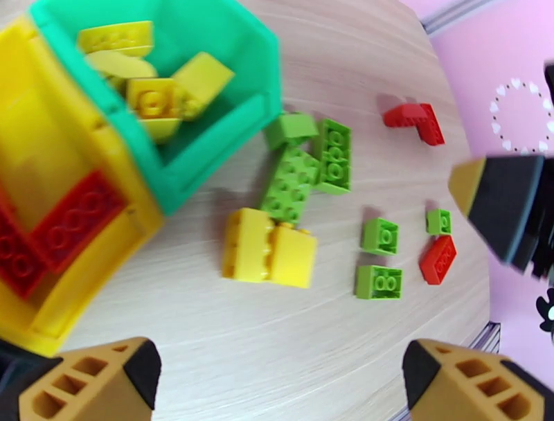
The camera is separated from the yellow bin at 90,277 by 13.2 cm.
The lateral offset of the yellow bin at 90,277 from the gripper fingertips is 10.7 cm to the left.
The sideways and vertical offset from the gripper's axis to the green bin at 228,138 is 3.5 cm to the left and 4.4 cm up.
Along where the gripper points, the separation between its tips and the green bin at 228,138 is 13.0 cm.
